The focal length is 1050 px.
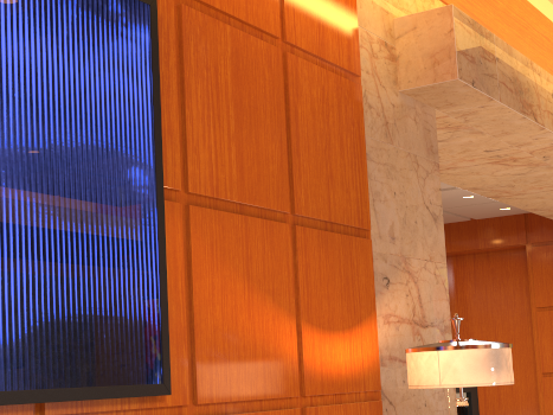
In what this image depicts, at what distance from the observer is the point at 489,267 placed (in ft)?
45.0

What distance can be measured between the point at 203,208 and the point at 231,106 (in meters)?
0.51

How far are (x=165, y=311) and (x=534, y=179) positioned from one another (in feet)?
19.3

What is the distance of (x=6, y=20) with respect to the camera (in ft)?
10.5

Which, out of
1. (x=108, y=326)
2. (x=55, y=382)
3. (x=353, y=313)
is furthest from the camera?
(x=353, y=313)

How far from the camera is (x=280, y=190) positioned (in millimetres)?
4585

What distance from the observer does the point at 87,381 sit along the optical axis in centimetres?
330

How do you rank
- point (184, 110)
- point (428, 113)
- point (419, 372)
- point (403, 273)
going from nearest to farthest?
point (184, 110)
point (419, 372)
point (403, 273)
point (428, 113)

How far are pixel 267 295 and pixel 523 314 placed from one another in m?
9.63

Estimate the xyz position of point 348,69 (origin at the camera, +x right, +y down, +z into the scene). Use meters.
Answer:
(0.36, -0.70, 5.33)

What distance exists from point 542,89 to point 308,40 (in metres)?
2.68

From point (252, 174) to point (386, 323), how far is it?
1.42 meters

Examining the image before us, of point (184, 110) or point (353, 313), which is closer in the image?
point (184, 110)

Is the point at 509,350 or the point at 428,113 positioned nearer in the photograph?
the point at 509,350

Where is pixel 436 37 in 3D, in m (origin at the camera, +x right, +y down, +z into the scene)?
(0.88, -0.94, 5.86)

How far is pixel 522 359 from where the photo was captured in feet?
43.8

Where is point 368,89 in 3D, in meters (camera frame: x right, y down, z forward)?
(0.49, -0.62, 5.60)

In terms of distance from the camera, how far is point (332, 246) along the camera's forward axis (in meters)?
4.93

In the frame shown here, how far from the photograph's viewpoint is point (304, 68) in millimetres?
4925

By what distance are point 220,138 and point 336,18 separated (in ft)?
4.41

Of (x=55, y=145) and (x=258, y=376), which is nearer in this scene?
(x=55, y=145)

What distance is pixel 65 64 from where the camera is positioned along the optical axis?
3415 mm

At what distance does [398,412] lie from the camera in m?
5.42
